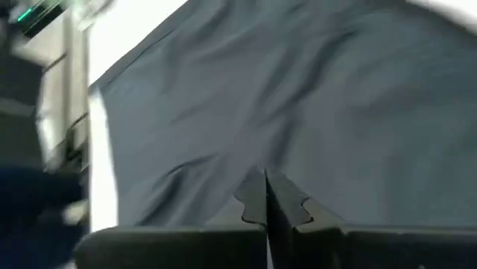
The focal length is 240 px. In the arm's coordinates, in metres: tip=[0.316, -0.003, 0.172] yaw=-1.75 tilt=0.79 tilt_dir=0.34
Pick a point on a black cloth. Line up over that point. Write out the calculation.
Black cloth: pixel (318, 89)
Going straight down, the gripper lands at: (321, 197)
Gap right in the picture ≈ 0.009 m
Gap up in the picture ≈ 0.119 m
Picture right, in the arm's axes = (cos(yaw), sin(yaw)) = (cos(-1.75), sin(-1.75)) = (-0.178, -0.984)
Picture up, in the arm's axes = (-sin(yaw), cos(yaw)) = (0.984, -0.178)
Move = gap right × picture right + gap up × picture up = 0.009 × (-0.178, -0.984) + 0.119 × (0.984, -0.178) = (0.115, -0.030) m
New position = tip + move = (0.316, -0.003) + (0.115, -0.030) = (0.431, -0.033) m
Length of the move = √(0.115² + (-0.030)²) = 0.119 m
Already lined up (within 0.02 m)? 0.119 ≥ 0.02, so no
